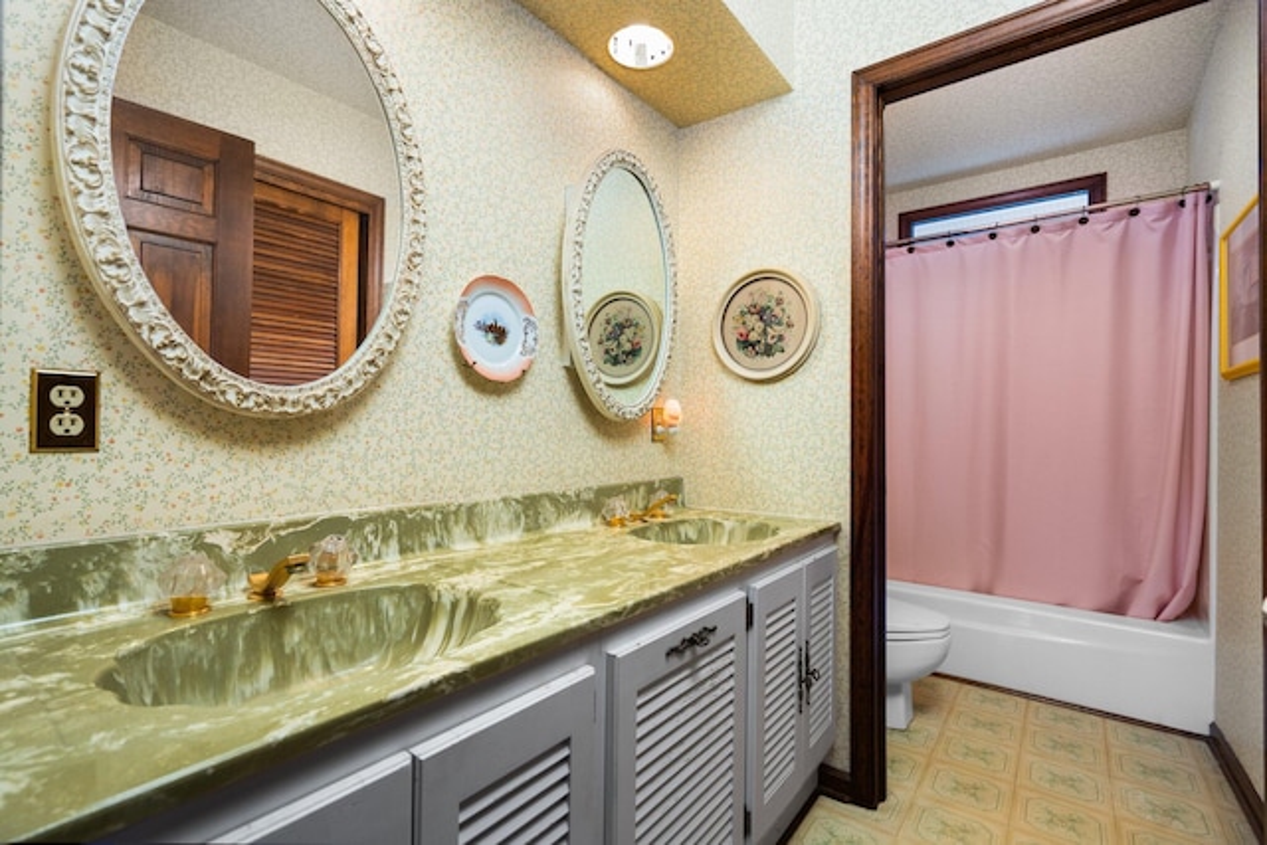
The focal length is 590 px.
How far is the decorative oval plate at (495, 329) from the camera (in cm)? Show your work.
Opposite edges: (495, 275), (495, 383)
True size ≈ 28.3 cm
Size in pixels = 383 − 275 = 108 px
Distance from the camera = focal length × true size / size in pixels = 590 × 28.3 / 108 = 154.6 cm
